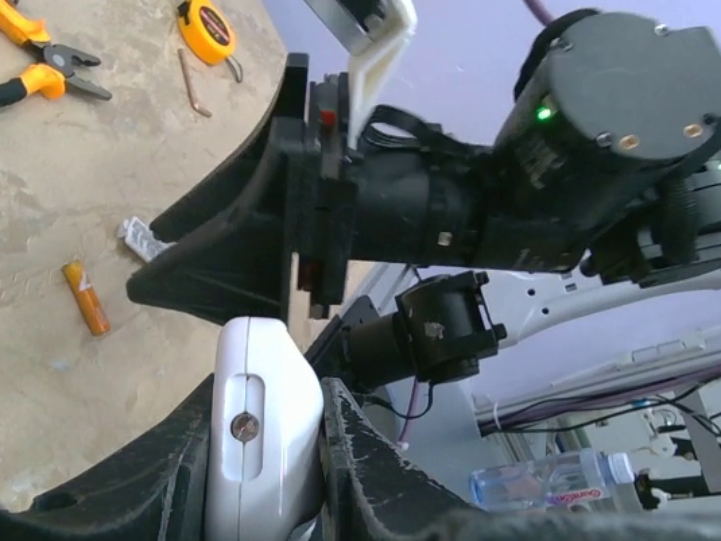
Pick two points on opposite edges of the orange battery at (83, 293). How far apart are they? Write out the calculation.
True size ≈ 4.3 cm
Edges: (69, 263), (102, 334)
Size in pixels = √((102 - 69)² + (334 - 263)²) = 78 px
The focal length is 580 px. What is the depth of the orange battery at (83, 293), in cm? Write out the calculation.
Distance from the camera = focal length × true size / size in pixels = 580 × 4.3 / 78 = 32.0 cm
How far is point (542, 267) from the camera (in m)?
0.258
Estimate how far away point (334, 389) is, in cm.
13.1
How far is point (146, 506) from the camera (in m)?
0.069
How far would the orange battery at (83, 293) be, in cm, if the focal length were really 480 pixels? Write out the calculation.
Distance from the camera = focal length × true size / size in pixels = 480 × 4.3 / 78 = 26.5 cm
